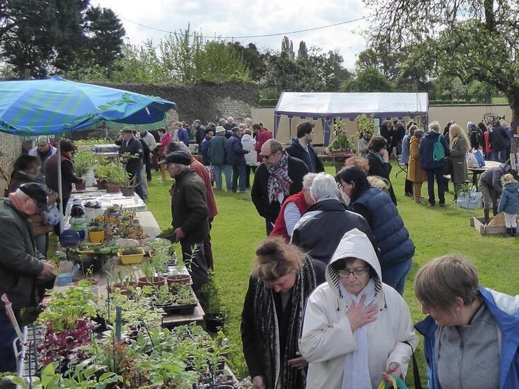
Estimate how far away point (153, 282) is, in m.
4.963
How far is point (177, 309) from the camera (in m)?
4.512
